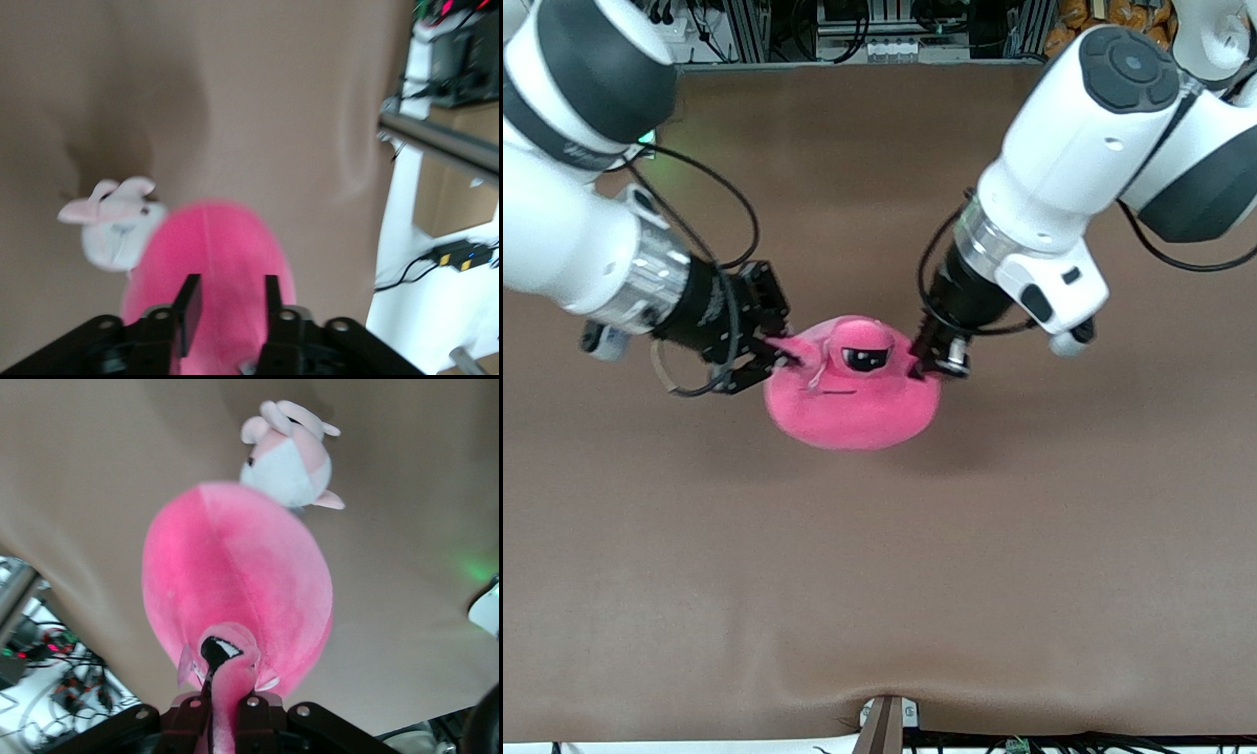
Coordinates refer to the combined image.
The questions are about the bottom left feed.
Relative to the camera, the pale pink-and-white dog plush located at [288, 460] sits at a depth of 348 mm.
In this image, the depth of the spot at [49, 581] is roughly 559 mm.
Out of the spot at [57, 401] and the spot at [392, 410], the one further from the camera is the spot at [392, 410].
